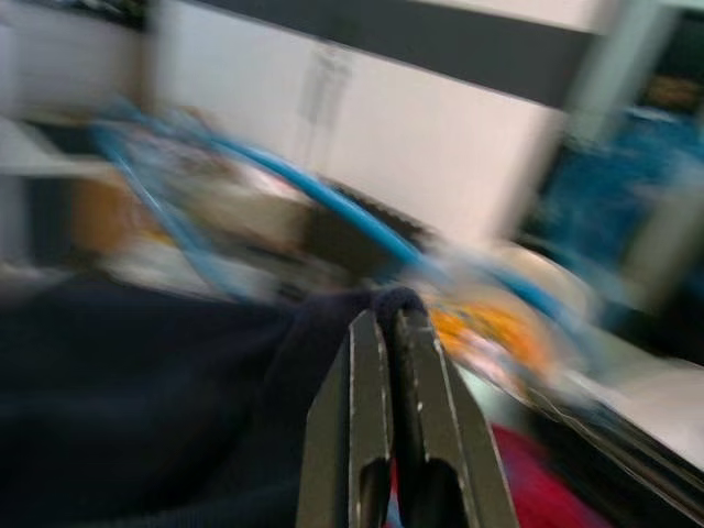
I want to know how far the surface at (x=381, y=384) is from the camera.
Depth: 3.0 in.
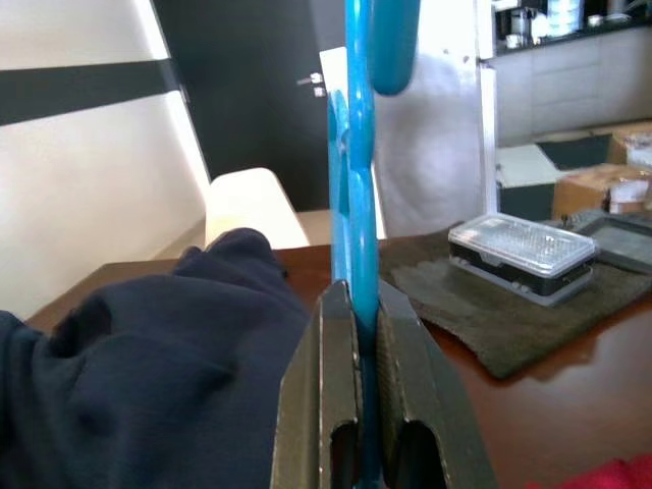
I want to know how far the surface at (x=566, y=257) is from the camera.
Depth: 16.3 in.
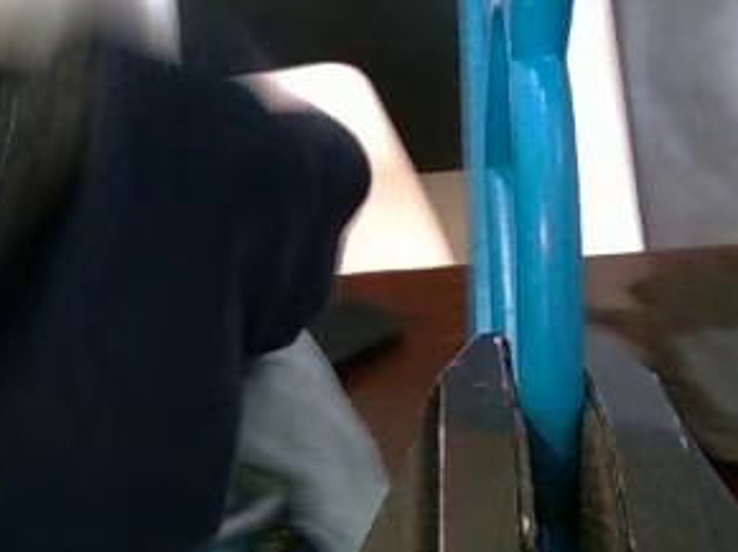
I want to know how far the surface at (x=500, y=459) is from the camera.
Depth: 3.2 in.
